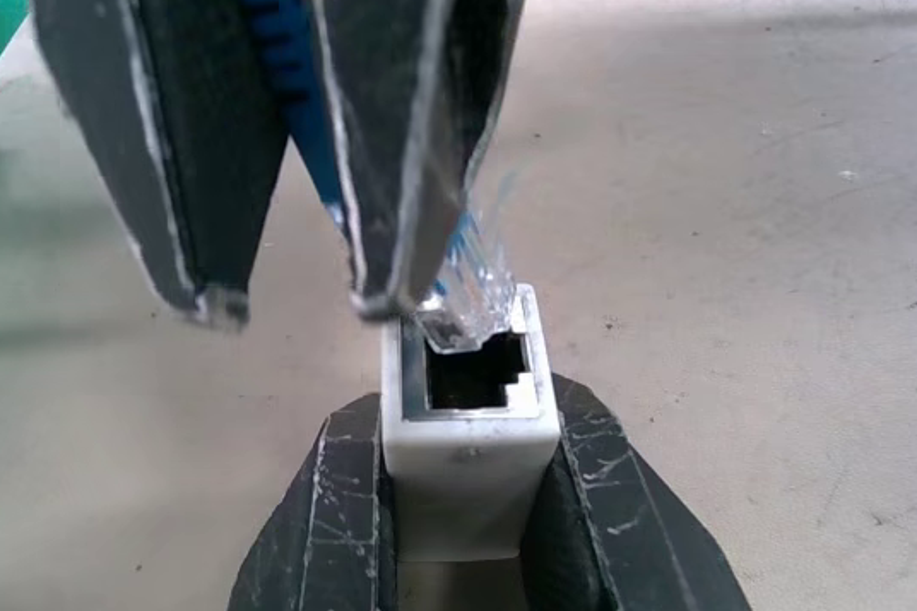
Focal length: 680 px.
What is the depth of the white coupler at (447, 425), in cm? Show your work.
Actual size ≈ 1.8 cm
Edge pixels: (382, 433), (559, 413)
Size in pixels = √((559 − 382)² + (433 − 413)²) = 178 px
Distance = focal length × actual size ÷ size in pixels = 680 × 1.8 ÷ 178 = 6.9 cm
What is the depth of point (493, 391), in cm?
7.8
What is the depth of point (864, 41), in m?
0.15
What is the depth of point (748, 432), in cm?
9.7
